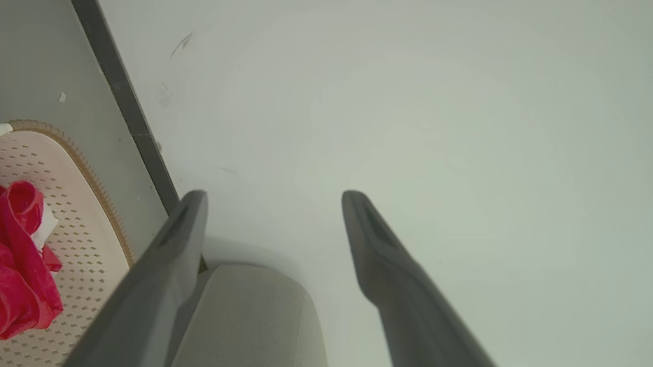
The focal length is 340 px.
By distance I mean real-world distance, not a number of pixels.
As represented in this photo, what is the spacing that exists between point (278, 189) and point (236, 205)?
114mm

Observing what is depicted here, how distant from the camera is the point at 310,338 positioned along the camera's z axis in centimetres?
67.7

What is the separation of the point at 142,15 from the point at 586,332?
1.09 m

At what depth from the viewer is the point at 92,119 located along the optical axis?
21.29 inches

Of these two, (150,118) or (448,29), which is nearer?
(448,29)

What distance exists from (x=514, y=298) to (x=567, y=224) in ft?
0.69

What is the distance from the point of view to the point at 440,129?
23.07 inches

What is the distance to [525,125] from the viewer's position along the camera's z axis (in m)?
0.57

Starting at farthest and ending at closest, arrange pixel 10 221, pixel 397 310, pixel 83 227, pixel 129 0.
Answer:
pixel 129 0 > pixel 83 227 > pixel 10 221 > pixel 397 310

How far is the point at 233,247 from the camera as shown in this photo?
81.2 cm

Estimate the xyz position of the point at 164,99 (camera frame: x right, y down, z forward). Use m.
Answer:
(-0.300, -0.154, 0.594)

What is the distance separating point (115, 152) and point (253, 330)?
1.381 feet

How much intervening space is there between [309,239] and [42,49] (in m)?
0.59

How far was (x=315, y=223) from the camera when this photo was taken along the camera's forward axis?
0.74 m

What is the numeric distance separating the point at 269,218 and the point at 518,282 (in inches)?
20.57

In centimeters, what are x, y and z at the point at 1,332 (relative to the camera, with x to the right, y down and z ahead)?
(-30.8, 14.5, 29.2)

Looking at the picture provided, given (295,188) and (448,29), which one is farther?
(295,188)

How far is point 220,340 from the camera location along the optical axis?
2.049ft

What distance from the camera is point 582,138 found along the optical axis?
0.57 m

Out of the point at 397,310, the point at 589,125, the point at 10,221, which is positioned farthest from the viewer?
the point at 589,125

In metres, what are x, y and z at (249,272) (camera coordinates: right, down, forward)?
(-0.169, 0.194, 0.753)

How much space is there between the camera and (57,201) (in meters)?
0.38
